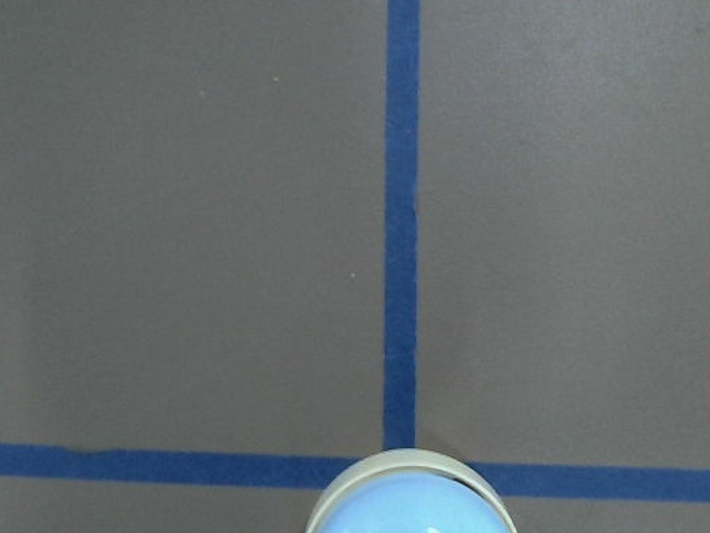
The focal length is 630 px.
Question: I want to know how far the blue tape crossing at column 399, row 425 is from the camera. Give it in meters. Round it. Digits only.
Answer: 0.19

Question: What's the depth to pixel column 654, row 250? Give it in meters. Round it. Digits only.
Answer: 0.19

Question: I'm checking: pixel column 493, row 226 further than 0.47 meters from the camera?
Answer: nope

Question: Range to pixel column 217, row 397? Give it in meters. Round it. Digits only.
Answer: 0.19

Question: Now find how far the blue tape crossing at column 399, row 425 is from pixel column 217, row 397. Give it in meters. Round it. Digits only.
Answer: 0.06

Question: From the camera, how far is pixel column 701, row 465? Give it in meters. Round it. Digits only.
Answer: 0.19

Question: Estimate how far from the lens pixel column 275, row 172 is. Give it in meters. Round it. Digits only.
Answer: 0.20

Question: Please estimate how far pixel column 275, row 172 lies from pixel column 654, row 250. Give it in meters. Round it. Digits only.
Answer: 0.12

